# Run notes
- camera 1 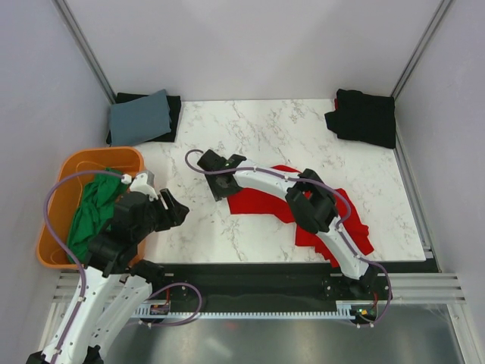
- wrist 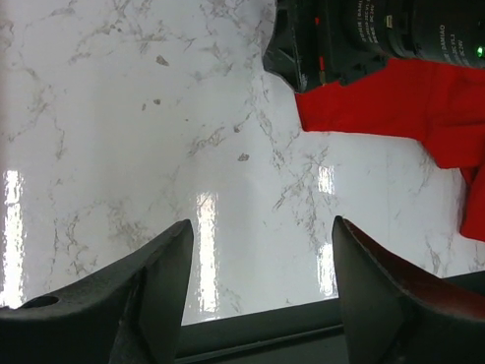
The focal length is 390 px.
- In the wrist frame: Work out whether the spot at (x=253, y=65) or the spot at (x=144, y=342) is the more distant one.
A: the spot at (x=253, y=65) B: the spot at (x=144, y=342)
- A
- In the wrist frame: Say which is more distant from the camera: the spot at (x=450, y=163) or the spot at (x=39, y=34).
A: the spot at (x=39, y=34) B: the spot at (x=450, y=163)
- B
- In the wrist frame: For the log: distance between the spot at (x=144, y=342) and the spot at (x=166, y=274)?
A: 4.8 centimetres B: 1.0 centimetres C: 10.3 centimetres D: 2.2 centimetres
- D
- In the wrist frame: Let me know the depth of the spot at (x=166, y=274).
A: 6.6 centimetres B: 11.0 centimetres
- B
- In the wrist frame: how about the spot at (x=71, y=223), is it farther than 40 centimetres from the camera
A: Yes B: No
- B
